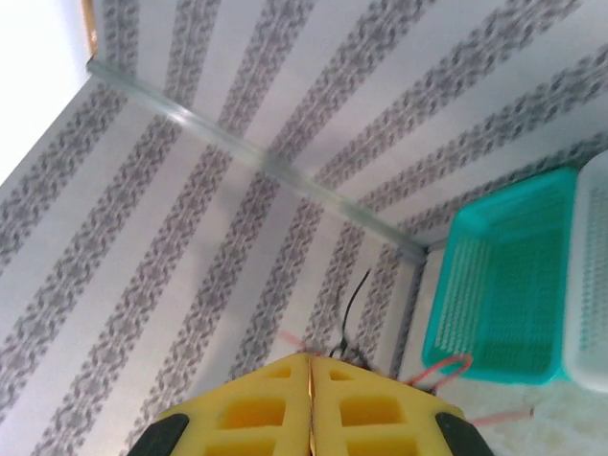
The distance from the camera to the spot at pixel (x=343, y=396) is 0.070m.
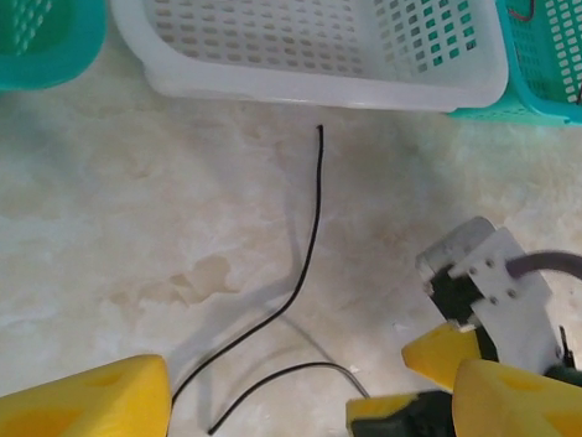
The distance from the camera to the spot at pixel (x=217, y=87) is 0.227m.
